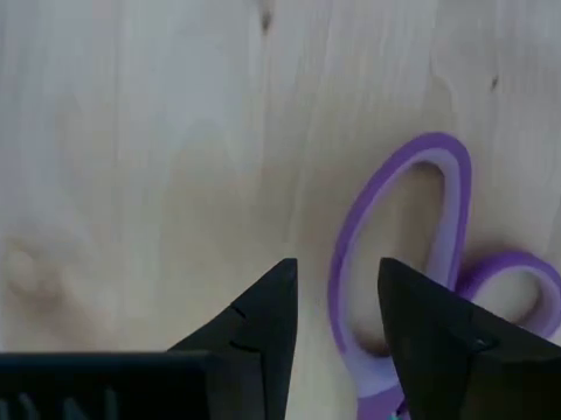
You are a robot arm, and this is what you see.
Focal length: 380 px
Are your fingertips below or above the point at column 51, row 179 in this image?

Below

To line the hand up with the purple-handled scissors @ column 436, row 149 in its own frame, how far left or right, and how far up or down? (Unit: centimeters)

Right 2.9 cm; up 3.5 cm

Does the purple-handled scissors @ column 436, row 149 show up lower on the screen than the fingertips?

No

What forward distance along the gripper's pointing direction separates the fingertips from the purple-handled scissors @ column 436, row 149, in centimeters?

Roughly 1.4 cm

